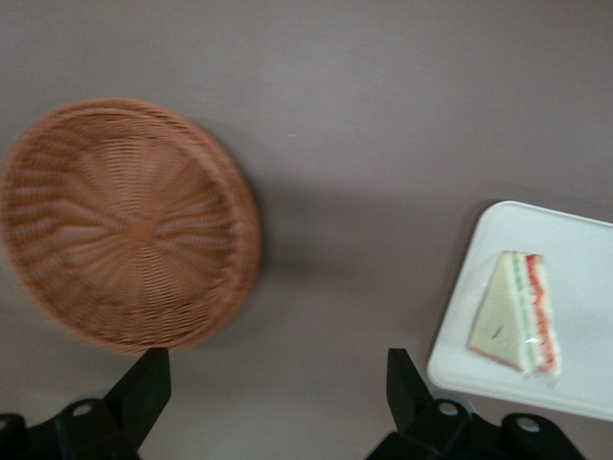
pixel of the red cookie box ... red cookie box not found
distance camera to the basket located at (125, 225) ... 445 mm
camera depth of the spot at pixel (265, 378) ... 516 mm
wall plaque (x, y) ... not found
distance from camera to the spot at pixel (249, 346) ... 503 mm
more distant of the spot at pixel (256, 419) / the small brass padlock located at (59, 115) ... no small brass padlock in view
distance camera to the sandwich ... 418 mm
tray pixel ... (585, 250)
